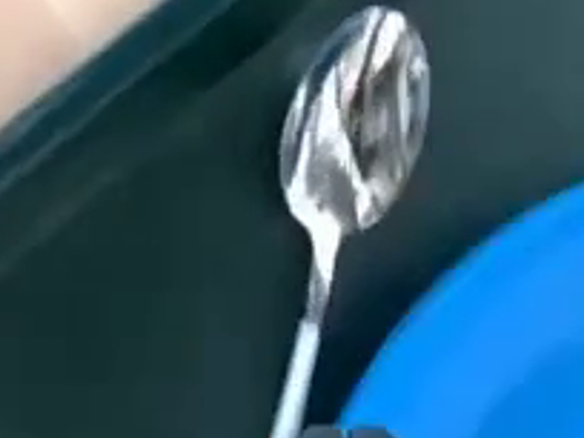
Guess how far the point at (90, 118) is from the lens.
A. 6.4 centimeters B. 14.2 centimeters C. 21.2 centimeters D. 9.5 centimeters
C.

i need the depth for the spoon @ (356, 110)
A. 48.2 centimeters B. 5.5 centimeters C. 11.4 centimeters D. 23.4 centimeters
D.

Please report the distance between the lens and the point at (124, 302).
A. 15.2 centimeters B. 22.7 centimeters
B.

